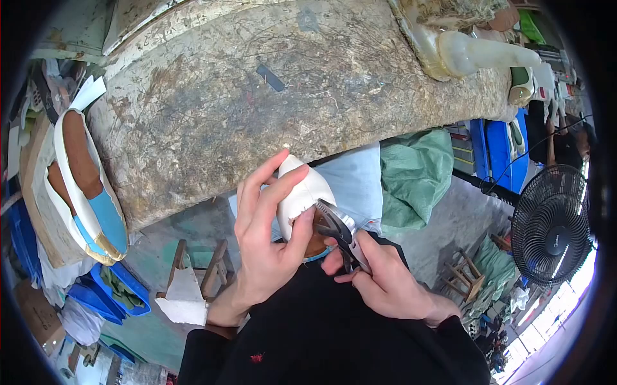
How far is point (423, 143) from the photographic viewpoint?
663 mm

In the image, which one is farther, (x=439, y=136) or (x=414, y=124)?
(x=439, y=136)

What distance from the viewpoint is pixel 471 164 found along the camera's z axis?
86.9 cm

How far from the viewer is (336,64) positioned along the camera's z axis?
0.20 metres

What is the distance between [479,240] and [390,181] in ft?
6.72

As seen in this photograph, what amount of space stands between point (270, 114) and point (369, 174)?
0.29 metres

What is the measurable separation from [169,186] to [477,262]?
119.38 inches

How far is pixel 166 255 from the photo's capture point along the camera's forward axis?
105.8cm

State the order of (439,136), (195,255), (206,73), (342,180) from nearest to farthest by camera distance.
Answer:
(206,73) → (342,180) → (439,136) → (195,255)

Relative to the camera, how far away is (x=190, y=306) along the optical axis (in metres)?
0.67

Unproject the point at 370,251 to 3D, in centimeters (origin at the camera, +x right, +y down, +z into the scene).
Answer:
(7.5, 6.2, 19.9)

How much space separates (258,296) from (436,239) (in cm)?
165.5

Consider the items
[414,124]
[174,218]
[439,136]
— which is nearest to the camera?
[414,124]

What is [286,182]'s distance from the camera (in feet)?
0.58

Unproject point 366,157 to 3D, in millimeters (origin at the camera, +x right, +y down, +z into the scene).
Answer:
(148, -84, 428)

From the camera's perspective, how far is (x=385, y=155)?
718 millimetres

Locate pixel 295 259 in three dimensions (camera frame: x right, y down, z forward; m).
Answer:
(-0.006, 0.067, 0.195)

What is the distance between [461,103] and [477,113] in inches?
2.74

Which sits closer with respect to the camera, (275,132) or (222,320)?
(275,132)

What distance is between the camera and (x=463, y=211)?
1.30m

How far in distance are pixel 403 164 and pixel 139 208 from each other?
835mm

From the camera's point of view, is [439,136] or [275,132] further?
[439,136]

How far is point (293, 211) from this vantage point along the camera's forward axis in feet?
0.61
